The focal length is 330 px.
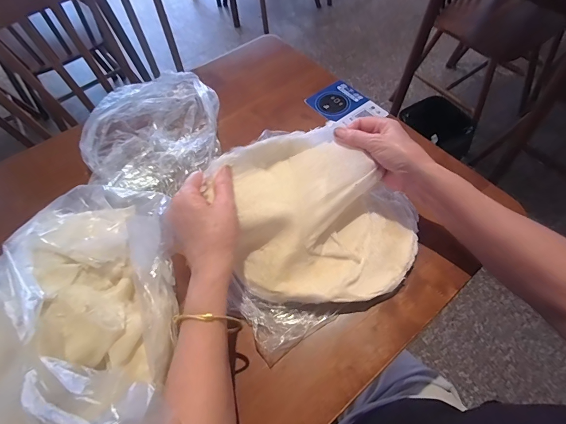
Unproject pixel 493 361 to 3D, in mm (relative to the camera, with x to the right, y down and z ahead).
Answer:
(654, 467, 988)

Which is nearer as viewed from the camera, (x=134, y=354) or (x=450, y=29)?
(x=134, y=354)

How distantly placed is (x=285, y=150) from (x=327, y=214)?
9.6 centimetres

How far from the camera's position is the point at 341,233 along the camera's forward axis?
0.41m

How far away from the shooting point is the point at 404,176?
1.237 feet

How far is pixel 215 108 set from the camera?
1.854 feet

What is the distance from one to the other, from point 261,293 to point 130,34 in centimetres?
70.9

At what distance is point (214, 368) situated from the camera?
11.50 inches

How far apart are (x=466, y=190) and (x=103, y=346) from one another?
0.41m

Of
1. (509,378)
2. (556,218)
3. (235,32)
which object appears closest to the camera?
(509,378)

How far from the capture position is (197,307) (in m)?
0.30

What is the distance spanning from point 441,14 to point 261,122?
3.641ft

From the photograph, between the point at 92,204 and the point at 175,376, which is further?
the point at 92,204

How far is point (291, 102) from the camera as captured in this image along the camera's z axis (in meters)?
0.59

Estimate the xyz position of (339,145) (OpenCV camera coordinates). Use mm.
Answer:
(73, -85, 419)

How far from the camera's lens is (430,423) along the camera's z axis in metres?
0.40

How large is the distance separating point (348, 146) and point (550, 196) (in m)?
1.26

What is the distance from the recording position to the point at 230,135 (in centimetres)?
56.2

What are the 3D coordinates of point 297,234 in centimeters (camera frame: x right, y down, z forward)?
(1.7, 2.6, 38.5)

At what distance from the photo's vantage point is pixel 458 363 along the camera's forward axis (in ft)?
3.26

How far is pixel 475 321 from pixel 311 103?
0.94 metres

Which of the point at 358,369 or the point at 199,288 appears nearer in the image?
the point at 199,288

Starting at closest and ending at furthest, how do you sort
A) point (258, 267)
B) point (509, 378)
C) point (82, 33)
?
point (258, 267), point (82, 33), point (509, 378)
